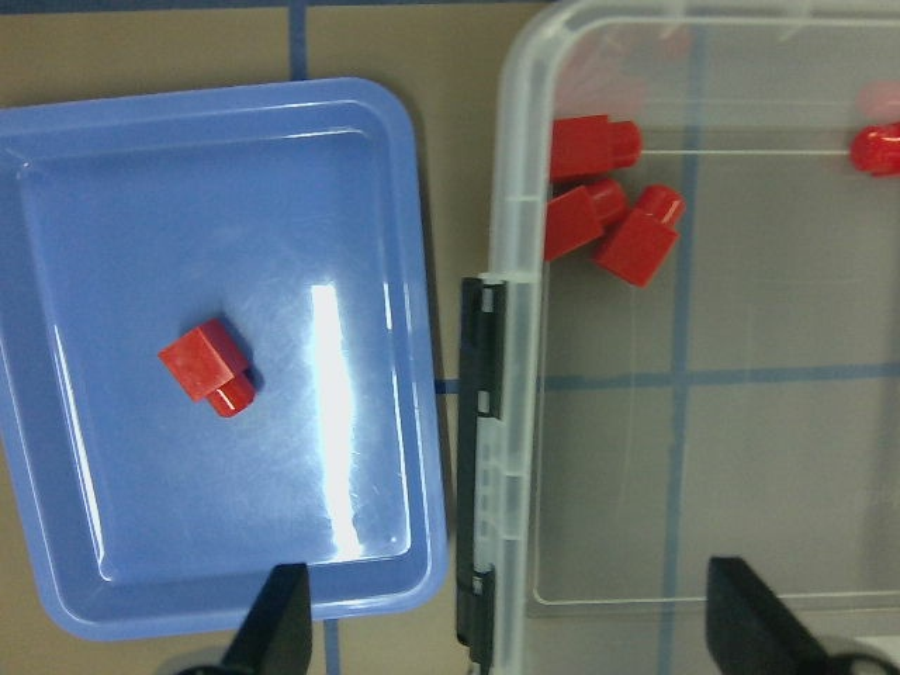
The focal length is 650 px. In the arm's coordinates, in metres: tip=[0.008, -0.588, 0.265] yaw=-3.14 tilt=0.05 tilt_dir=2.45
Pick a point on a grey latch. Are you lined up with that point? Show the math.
Grey latch: at (471, 418)
Where the gripper would land: (475, 441)
Error right in the picture ~ -0.001 m
Error up in the picture ~ 0.009 m
Picture right, in the arm's axes = (cos(yaw), sin(yaw)) = (cos(-3.14), sin(-3.14)) = (-1.000, -0.002)
Picture up, in the arm's axes = (-sin(yaw), cos(yaw)) = (0.002, -1.000)
Move = error right * picture right + error up * picture up = -0.001 * (-1.000, -0.002) + 0.009 * (0.002, -1.000) = (0.001, -0.009) m
New position = tip + move = (0.008, -0.588) + (0.001, -0.009) = (0.009, -0.597) m
Length of the move = sqrt(0.001**2 + (-0.009)**2) = 0.009 m
Lined up (within 0.02 m)? 0.009 < 0.02, so yes
